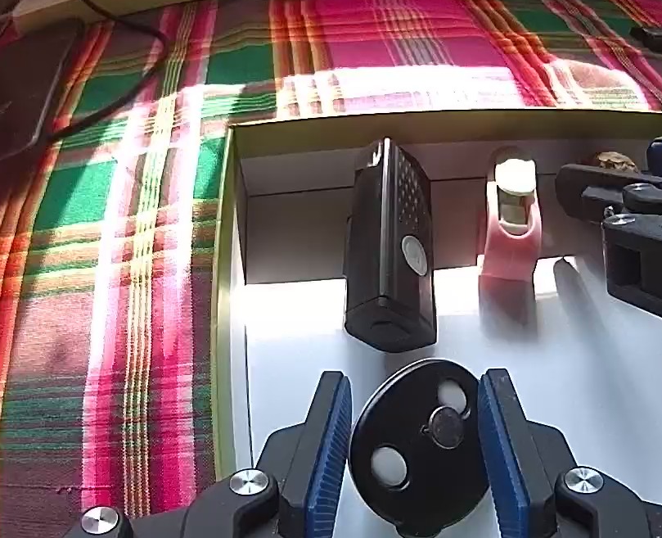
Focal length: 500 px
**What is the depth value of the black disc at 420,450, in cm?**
11.3 cm

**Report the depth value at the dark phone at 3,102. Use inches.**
9.1 in

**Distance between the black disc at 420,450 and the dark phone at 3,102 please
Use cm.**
27.4 cm

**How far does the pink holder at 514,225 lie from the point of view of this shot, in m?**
0.156 m

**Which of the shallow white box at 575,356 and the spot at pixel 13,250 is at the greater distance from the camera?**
The spot at pixel 13,250

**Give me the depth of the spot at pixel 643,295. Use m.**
0.092 m

